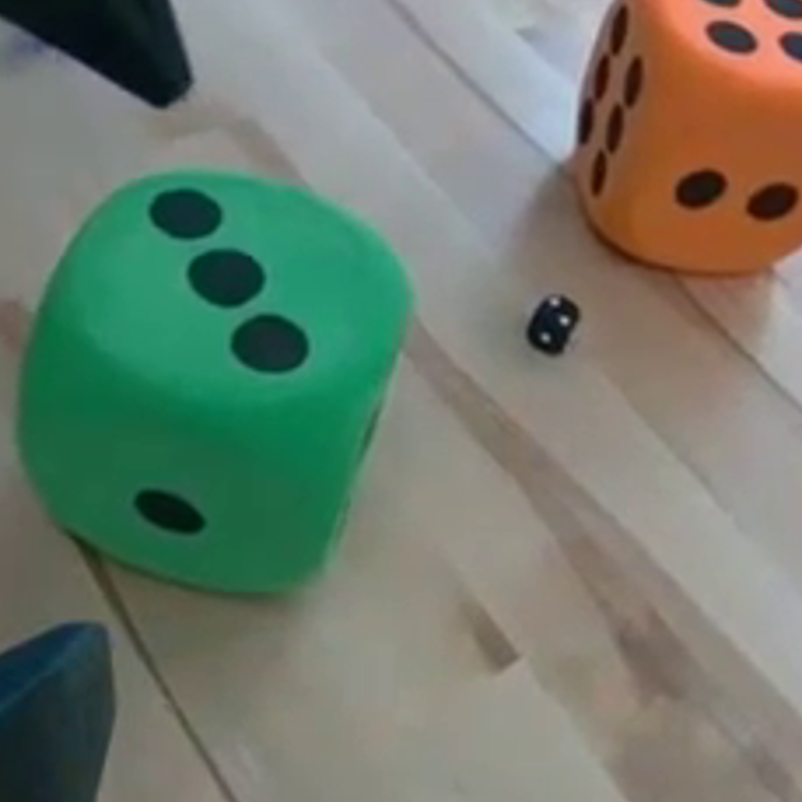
the orange die at 730,106 distance to camera:
35.5 cm.
camera depth of the green die at 211,386:
24.4 cm.
true width of the green die at 211,386:
7.8 cm.
